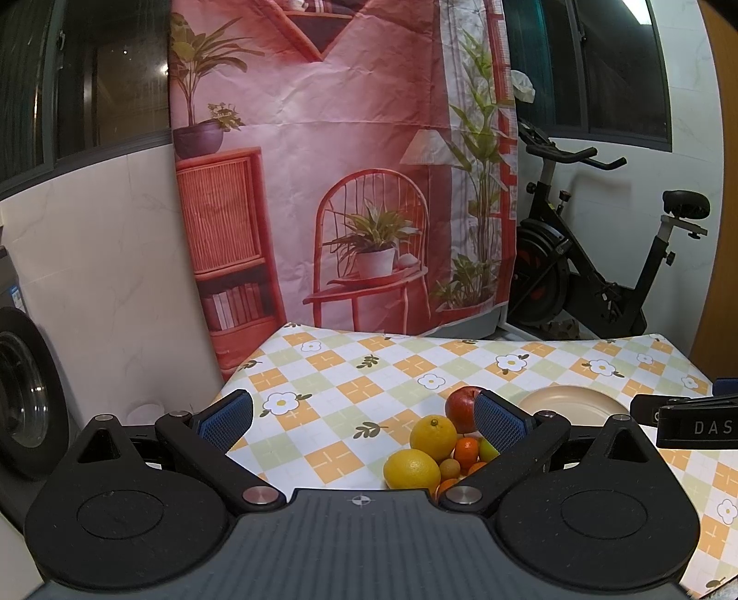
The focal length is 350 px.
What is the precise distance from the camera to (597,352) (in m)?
0.554

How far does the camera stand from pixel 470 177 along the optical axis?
1.146m

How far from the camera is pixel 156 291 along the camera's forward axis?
1003 mm

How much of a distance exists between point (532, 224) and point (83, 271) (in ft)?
5.763

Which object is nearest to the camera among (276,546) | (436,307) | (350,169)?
(276,546)

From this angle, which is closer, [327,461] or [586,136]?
[327,461]

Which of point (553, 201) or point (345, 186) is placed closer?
point (345, 186)

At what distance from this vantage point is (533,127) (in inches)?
49.76

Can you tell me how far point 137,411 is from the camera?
3.488 feet

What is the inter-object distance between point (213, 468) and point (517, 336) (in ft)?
5.335

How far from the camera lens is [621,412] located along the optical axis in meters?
0.375

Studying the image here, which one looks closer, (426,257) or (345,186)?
(345,186)

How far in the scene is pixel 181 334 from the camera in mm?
1082

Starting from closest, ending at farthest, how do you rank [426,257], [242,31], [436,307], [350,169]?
[242,31]
[350,169]
[426,257]
[436,307]

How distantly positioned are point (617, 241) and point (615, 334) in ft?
1.467

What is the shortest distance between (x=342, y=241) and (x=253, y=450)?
685 millimetres

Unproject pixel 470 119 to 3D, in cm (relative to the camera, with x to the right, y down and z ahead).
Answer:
(39.0, -69.0, 105.6)

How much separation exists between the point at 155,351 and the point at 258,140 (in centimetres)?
79.0

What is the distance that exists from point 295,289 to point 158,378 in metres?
0.646

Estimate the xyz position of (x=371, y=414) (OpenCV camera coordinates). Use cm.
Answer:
(1.4, 14.4, 47.4)

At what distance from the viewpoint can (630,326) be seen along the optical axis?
1.062 metres

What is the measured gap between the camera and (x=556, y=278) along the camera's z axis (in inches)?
52.29

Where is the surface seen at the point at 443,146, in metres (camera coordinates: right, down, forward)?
(0.271, -0.554, 1.038)
